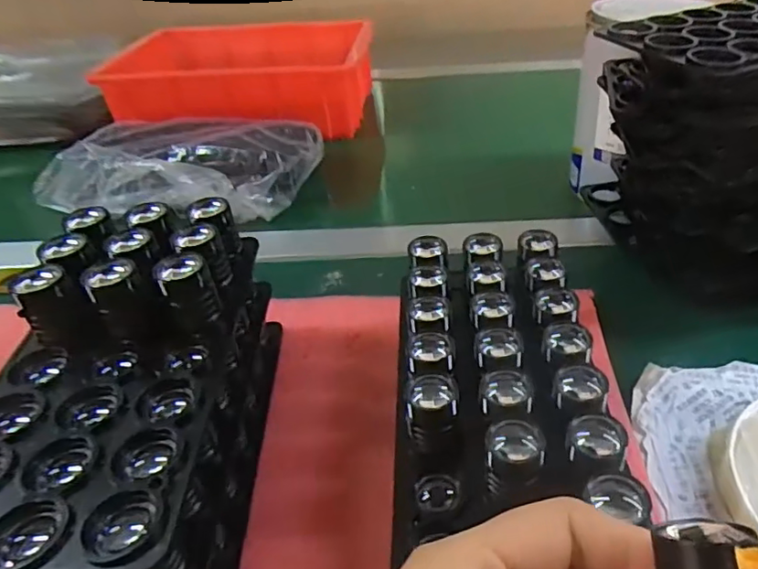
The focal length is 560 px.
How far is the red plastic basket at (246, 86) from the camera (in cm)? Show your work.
Opposite edges: (86, 79), (371, 79)
Physical span ≈ 34.5 cm
Span in the image = 371 - 86 = 285 px
Depth = focal length · physical span / span in the image = 560 · 34.5 / 285 = 67.8 cm
